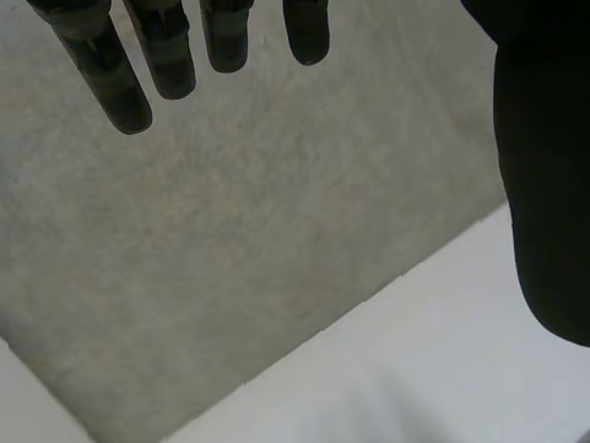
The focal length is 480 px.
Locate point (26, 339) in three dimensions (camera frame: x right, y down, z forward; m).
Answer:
(-0.310, 0.137, 0.565)

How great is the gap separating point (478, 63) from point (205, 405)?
1.771 feet

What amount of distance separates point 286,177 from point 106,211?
20.7 centimetres

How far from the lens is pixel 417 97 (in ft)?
1.90

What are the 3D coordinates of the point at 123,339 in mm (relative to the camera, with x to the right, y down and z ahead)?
(-203, 140, 575)

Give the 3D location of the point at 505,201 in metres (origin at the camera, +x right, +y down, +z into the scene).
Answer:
(0.272, -0.025, 0.607)

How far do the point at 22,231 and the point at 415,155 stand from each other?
0.46 m

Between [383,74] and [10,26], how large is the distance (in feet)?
1.32

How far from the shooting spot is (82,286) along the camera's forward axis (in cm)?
56.3

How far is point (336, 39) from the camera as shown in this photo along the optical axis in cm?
56.2

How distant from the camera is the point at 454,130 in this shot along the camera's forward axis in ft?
1.93

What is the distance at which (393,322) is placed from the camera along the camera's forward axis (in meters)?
0.51

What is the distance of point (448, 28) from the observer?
1.887 feet

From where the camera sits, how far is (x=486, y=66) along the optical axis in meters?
0.59

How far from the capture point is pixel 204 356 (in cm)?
58.7

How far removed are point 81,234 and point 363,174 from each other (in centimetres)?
33.3

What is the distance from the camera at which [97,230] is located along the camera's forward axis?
557 mm

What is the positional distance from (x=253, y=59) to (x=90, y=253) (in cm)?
28.7
